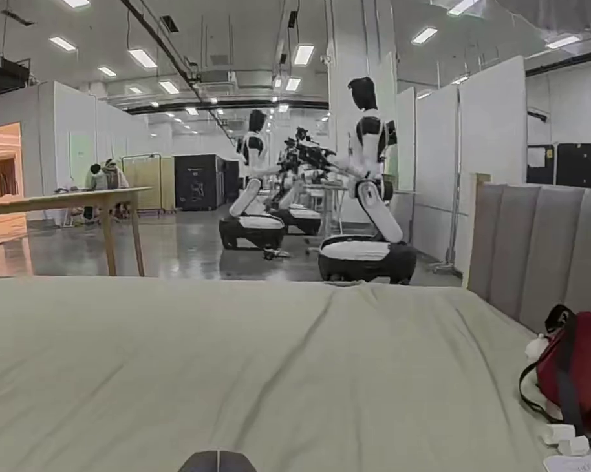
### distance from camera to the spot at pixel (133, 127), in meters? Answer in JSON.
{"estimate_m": 7.955}

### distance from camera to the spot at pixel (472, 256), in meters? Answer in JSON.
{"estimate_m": 1.139}

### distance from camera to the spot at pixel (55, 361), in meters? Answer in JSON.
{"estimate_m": 0.533}

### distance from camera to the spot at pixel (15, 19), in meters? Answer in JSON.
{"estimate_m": 5.817}

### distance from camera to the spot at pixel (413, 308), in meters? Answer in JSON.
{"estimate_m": 0.940}

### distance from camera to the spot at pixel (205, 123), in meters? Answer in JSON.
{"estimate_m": 8.128}

